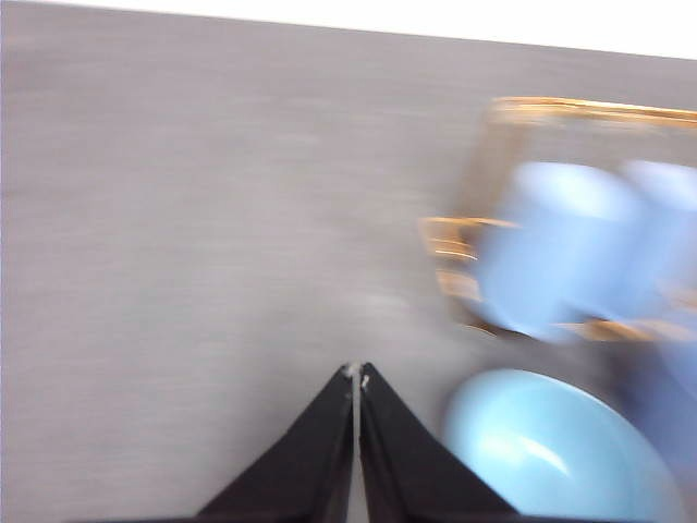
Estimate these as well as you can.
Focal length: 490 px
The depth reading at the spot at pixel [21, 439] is 31.8 centimeters.
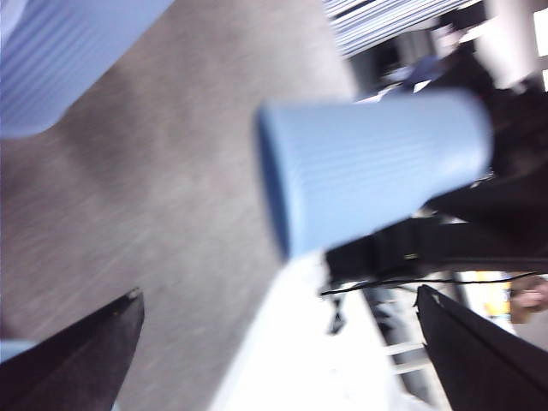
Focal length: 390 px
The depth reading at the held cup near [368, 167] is 13.8 centimeters.
